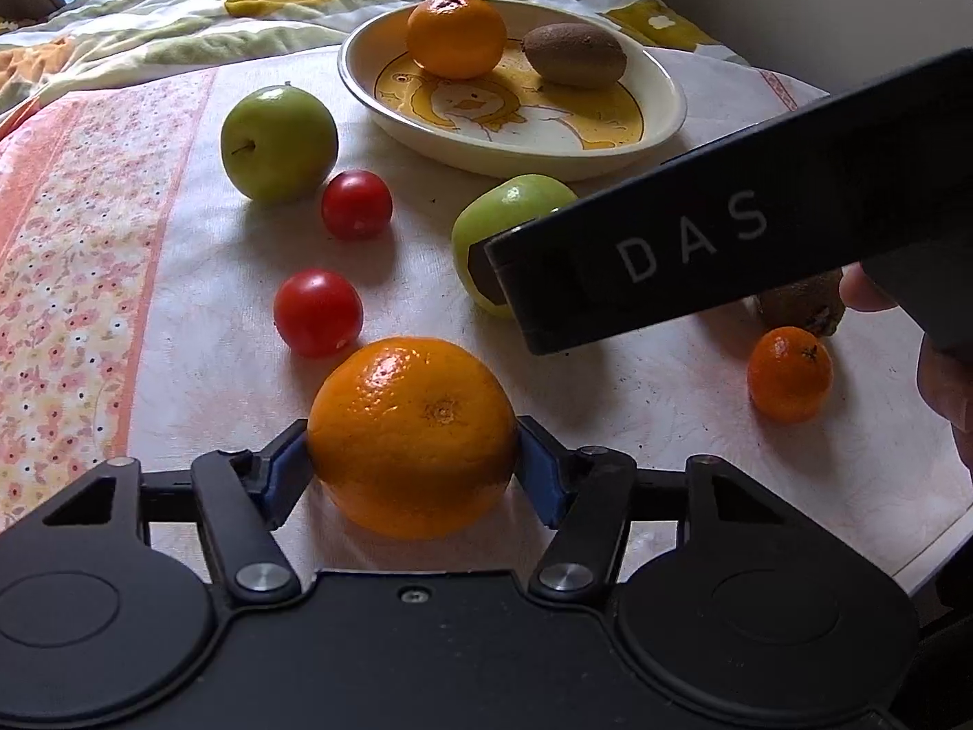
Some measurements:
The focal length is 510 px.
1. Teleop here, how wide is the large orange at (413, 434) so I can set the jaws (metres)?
The large orange at (413, 434): about 0.05 m.
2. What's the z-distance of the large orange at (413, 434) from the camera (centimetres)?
The large orange at (413, 434) sits about 11 cm away.
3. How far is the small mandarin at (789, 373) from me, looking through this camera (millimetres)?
151 mm, roughly.
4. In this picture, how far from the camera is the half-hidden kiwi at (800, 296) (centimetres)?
17 cm or so.
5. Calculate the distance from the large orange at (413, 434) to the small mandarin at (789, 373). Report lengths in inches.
About 6 in, straight-line.
